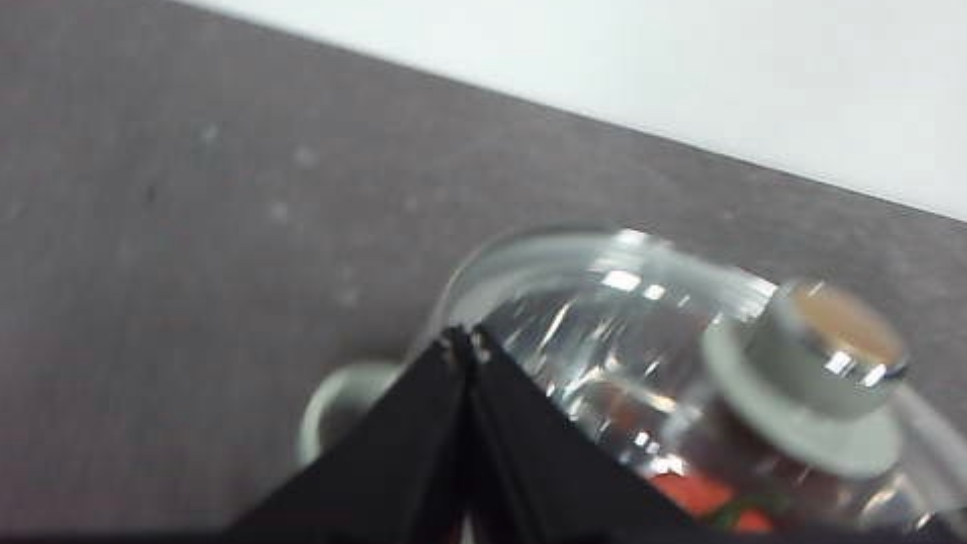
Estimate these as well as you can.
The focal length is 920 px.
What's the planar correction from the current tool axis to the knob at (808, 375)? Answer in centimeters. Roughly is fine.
right by 10, down by 9
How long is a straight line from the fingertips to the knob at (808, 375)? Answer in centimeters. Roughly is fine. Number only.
19
